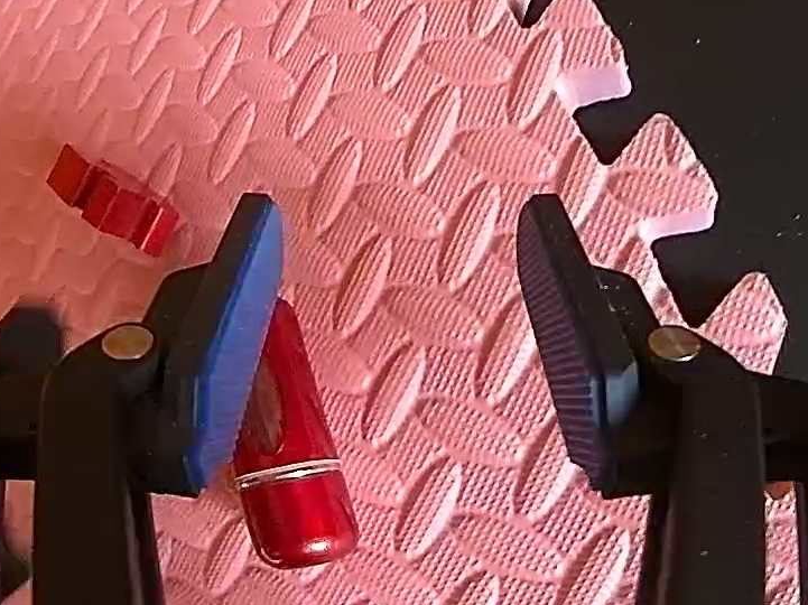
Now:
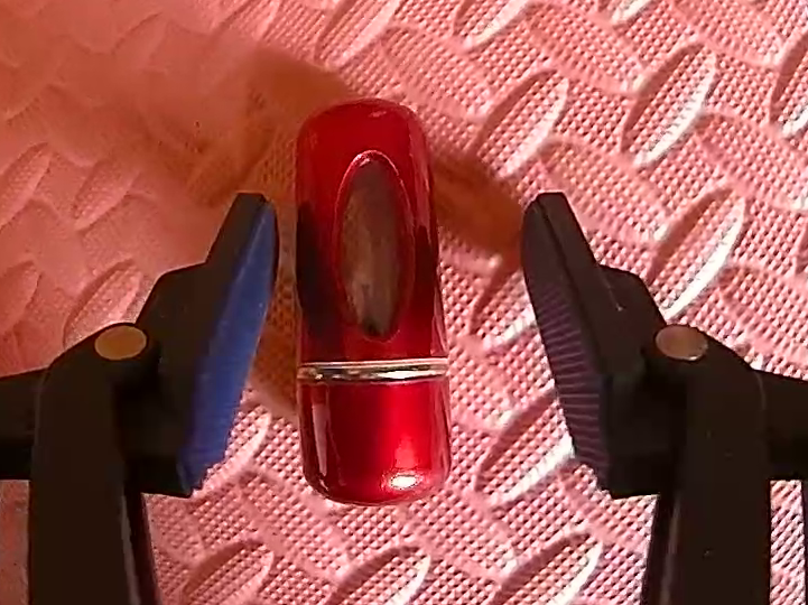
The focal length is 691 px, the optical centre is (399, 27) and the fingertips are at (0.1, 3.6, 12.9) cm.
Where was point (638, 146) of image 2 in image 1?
[449, 275]
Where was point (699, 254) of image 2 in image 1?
[511, 347]
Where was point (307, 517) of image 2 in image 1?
[292, 590]
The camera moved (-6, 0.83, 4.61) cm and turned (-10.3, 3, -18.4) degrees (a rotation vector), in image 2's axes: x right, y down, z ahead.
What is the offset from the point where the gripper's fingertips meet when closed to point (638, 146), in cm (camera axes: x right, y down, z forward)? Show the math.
In image 1: (449, 275)
Lens distortion: small
Without the rotation = (449, 275) rotated by (10.3, -3, 18.4) degrees = (354, 141)
Shift in x = 354 − 638 = -284 px
Pixels from centre = 354 − 399 = -45 px
Depth = (focal length × move right − pixels from centre × move ahead) / shift = (691 × (-6) − (-45) × 4.61) / (-284) = (-4146 − (-207.45)) / (-284) = -3938.55 / (-284) = 13.9 cm
Right of the camera ≈ 5.1 cm
Down from the camera ≈ 2.5 cm
Offset = (right, down, depth) − fingertips = (5.1, 2.5, 13.9) − (0.1, 3.6, 12.9) = (5.0, -1.1, 1.0) cm
If I closed now, would that point be between the fingertips? maybe
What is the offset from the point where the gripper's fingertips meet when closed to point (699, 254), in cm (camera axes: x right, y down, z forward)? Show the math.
In image 1: (511, 347)
Lens distortion: too large to triangulate
Estimated depth ≈ 11.9 cm
Right of the camera ≈ 5.8 cm
Down from the camera ≈ 4.4 cm
Offset = (right, down, depth) − fingertips = (5.8, 4.4, 11.9) − (0.1, 3.6, 12.9) = (5.7, 0.8, -1.0) cm
If I closed now, would that point be between the fingertips? no
